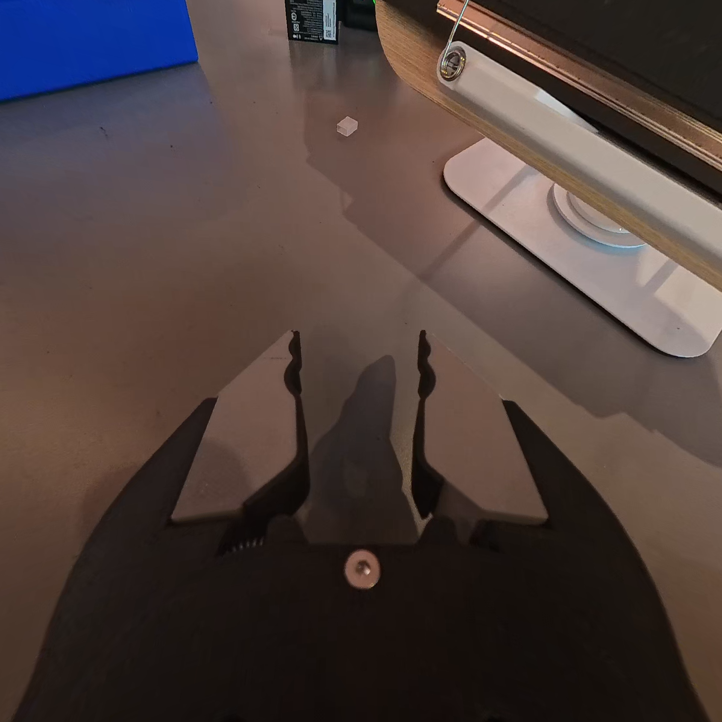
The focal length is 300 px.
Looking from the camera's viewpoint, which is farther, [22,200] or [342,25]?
[342,25]

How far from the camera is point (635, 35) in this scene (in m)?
0.115

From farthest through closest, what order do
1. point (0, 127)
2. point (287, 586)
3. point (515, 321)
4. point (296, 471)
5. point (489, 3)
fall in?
point (0, 127), point (515, 321), point (489, 3), point (296, 471), point (287, 586)

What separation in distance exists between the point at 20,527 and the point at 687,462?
13.19 inches

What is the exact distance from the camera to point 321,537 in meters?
0.141

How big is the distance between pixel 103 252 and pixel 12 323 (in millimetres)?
61

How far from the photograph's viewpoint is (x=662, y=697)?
41 millimetres

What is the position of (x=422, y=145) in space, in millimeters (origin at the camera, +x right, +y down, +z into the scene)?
(53, -184, 260)

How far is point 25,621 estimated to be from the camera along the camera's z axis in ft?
0.394

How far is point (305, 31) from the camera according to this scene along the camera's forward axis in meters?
0.300

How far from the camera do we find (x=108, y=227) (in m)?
0.197

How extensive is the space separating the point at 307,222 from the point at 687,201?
193 mm

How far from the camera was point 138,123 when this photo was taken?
23.8 centimetres

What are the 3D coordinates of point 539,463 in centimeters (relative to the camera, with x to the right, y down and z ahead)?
(4.2, 2.4, 7.2)

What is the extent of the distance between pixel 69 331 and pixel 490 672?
0.227m

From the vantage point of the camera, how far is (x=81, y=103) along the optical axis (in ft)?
0.789

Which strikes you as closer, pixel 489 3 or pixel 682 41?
pixel 682 41

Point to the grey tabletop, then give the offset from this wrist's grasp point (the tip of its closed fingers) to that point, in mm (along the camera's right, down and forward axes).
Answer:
[156,254], offset (-130, -54, 40)
